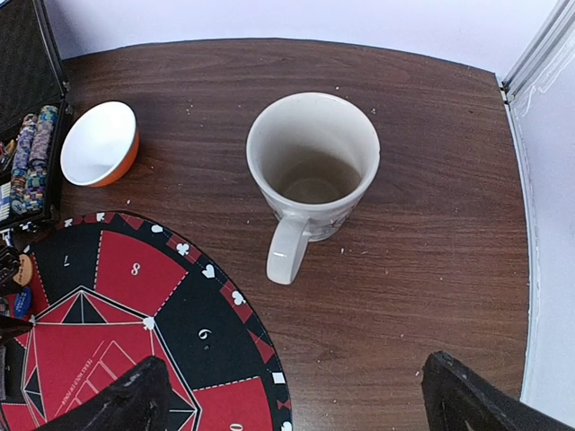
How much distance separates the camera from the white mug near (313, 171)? 31.6 cm.
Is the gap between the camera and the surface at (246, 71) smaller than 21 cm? No.
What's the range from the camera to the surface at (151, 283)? 31.3 cm.
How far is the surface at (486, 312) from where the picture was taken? 29.0 cm.
